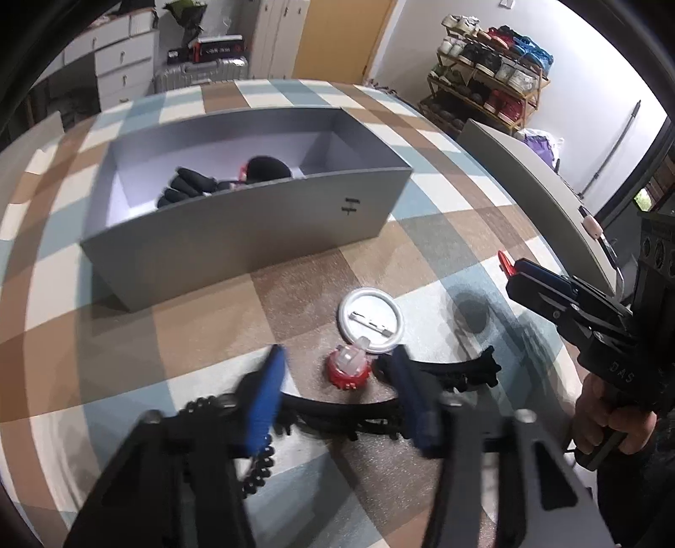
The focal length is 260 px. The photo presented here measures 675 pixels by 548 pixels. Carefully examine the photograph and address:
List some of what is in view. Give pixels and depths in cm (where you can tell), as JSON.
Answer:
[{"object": "open grey box", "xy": [269, 230], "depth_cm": 12.8}, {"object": "black toothed band", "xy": [443, 377]}, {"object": "small red clip", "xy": [349, 368], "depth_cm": 12.7}, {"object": "white badge", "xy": [371, 319], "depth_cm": 15.3}, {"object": "black coil tie", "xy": [259, 464]}]

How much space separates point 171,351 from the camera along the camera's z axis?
11.4cm

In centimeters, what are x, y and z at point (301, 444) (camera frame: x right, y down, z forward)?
(-1.8, 7.6, 10.9)

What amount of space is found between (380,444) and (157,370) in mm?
124

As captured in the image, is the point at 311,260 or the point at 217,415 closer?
the point at 217,415

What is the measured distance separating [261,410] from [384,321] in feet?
0.322

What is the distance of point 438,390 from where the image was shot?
82 mm

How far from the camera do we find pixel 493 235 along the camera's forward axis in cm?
25.0

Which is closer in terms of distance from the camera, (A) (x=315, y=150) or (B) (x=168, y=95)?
(A) (x=315, y=150)

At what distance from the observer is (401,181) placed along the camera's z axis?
14.7 cm

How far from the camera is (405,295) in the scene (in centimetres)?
17.2

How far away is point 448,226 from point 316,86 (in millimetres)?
390

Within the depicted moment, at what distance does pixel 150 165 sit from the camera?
0.436 feet

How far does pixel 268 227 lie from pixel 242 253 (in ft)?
0.069

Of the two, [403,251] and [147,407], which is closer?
[147,407]

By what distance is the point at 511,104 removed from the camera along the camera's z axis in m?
0.856

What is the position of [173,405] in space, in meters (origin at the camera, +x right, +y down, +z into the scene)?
(-0.082, 0.059, 0.101)

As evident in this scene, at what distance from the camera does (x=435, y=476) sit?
0.112 metres
